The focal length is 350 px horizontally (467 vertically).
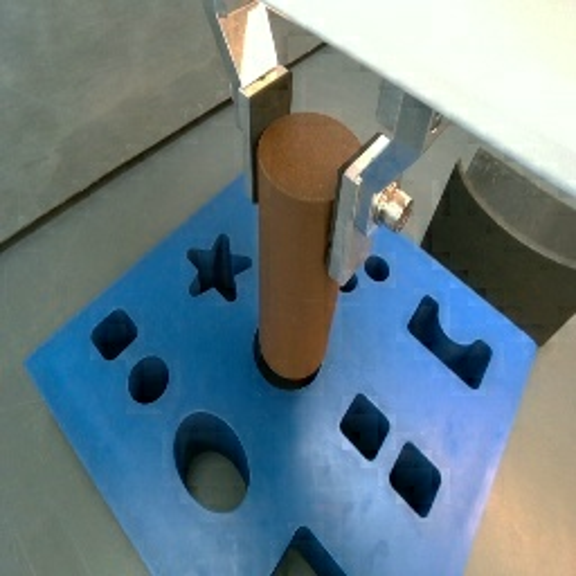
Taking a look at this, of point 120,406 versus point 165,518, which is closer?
point 165,518

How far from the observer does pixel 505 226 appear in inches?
10.78

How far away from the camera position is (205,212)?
0.859 feet

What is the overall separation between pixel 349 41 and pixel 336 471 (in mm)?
155

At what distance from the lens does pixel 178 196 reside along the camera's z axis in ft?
1.119

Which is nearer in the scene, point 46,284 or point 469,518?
point 469,518

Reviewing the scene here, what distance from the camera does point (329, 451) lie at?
0.188m

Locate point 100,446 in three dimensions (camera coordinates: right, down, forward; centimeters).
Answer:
(-9.3, 6.0, 18.0)

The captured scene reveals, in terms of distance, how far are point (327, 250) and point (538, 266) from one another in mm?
217

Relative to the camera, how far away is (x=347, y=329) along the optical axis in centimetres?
22.5

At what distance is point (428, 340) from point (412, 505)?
0.277 ft

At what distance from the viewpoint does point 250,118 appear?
135 millimetres

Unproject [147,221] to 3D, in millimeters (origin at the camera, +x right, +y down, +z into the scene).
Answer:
(-123, -47, 322)

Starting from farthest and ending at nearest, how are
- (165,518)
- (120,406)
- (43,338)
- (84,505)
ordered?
(43,338) → (84,505) → (120,406) → (165,518)

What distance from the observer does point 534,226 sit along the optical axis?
1.112 feet

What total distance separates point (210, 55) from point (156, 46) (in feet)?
0.208

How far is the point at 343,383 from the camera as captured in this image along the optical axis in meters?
0.208

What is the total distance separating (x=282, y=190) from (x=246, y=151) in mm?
28

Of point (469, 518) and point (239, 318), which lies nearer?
point (469, 518)

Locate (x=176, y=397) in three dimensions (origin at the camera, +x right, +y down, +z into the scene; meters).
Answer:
(-0.058, 0.044, 0.196)

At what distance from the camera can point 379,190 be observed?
11.3 centimetres

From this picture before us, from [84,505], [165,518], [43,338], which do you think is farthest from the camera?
[43,338]
